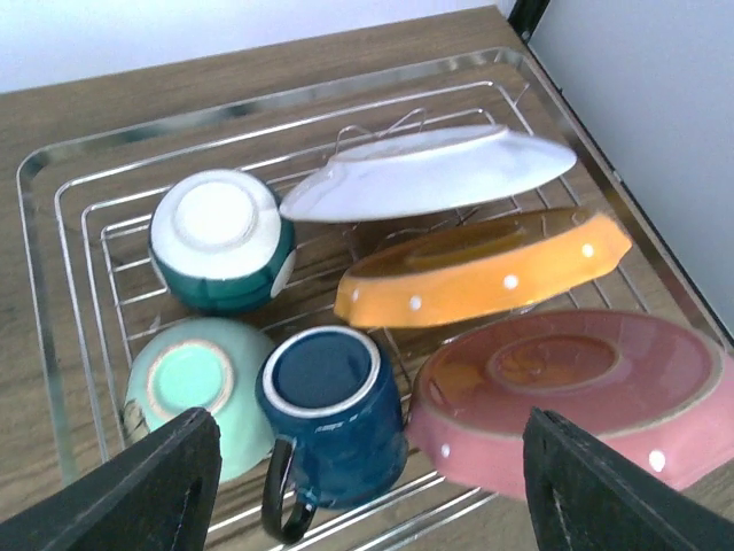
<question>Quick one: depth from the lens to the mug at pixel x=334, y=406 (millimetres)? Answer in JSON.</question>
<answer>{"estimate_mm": 242}</answer>
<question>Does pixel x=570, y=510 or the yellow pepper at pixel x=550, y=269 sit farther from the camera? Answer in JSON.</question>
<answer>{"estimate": null}</answer>
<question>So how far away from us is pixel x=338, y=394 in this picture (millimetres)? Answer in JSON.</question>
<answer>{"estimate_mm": 248}</answer>
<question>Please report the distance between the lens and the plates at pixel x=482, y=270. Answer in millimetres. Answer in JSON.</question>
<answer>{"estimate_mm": 223}</answer>
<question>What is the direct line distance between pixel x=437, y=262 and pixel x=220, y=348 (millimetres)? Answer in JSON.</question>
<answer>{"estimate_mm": 148}</answer>
